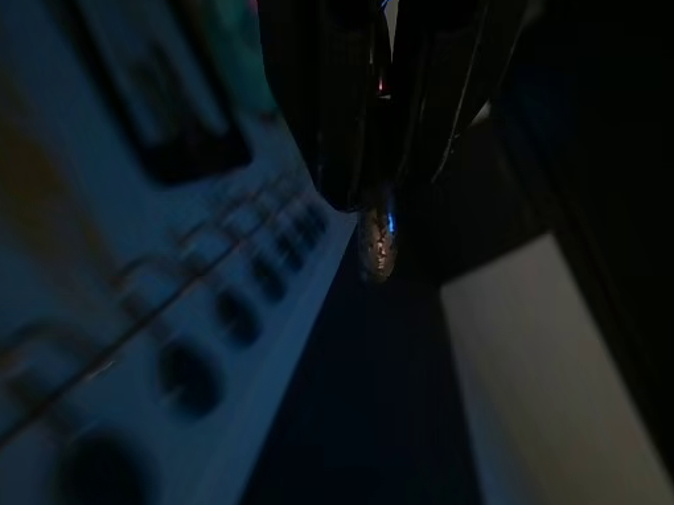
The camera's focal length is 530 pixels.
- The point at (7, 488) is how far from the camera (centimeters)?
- about 8.1 cm
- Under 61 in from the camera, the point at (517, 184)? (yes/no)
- yes
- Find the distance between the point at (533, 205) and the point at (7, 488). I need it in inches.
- about 33.3 in
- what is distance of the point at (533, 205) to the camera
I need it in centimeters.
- about 83.6 cm
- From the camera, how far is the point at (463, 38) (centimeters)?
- about 6.6 cm
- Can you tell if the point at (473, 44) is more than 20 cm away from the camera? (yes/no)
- no
